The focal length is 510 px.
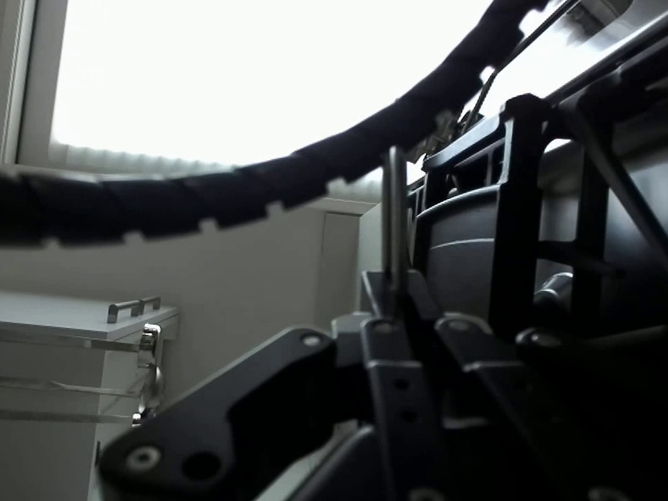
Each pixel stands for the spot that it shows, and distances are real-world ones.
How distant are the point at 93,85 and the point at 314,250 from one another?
34.82 inches

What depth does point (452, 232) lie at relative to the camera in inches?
18.94

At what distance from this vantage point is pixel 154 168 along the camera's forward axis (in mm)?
1599

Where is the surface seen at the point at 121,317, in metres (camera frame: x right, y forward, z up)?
(-0.441, 1.029, -0.140)

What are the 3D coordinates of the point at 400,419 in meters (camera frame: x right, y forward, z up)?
(0.011, 0.088, -0.029)

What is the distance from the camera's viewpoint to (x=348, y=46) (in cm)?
172.9

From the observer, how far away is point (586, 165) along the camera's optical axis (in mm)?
351

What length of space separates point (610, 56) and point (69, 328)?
79.1cm

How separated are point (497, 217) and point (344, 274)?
120.5cm

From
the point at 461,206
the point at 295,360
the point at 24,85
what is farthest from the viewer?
the point at 24,85

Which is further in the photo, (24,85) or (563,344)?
(24,85)

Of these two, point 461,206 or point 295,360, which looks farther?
point 461,206

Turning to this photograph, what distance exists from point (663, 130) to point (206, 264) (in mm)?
1321

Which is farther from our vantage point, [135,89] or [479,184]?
[135,89]

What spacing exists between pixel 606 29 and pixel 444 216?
0.202 metres

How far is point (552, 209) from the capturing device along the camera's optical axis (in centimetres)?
38.0

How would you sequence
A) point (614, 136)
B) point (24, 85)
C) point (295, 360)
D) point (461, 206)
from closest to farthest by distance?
point (295, 360)
point (614, 136)
point (461, 206)
point (24, 85)

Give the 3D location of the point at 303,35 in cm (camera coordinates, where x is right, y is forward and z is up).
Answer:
(-10.5, 170.1, 71.6)

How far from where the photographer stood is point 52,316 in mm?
918

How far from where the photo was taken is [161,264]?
1.494 m

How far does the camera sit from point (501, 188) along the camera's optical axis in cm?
36.1

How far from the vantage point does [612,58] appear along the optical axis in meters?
0.329

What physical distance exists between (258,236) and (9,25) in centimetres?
99.3
